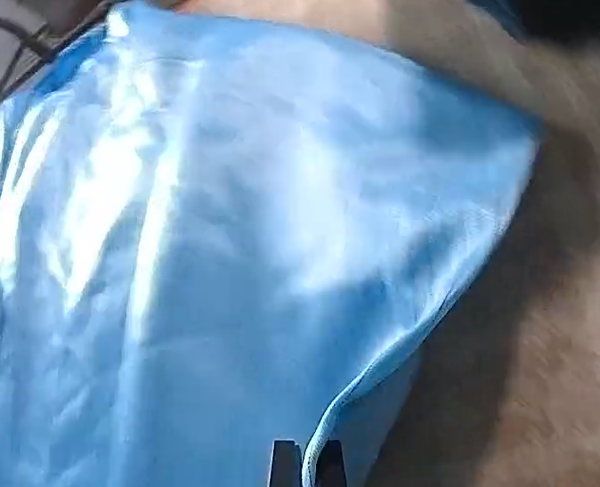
How far is the spot at pixel (568, 369) from where the picture was taken? Measure in mm. Reply in plain English.
Answer:
It's about 131 millimeters away.
Which is nearer in depth, the spot at pixel (297, 471) or the spot at pixel (529, 204)? Reply in plain English.
Answer:
Going with the spot at pixel (297, 471).
Please tell me the depth of the spot at pixel (58, 458) as seen from the camera. Measure in mm. Reply in plain English.
Answer:
216 millimeters.
Please tell me the depth of the spot at pixel (85, 304) as seen from the camera. Measure in mm. Reply in plain English.
Answer:
Somewhere near 253 millimeters.
So how far away from us is the spot at pixel (180, 154) in this picture? Measure in mm. Reply in plain English.
Answer:
Its depth is about 263 millimeters.
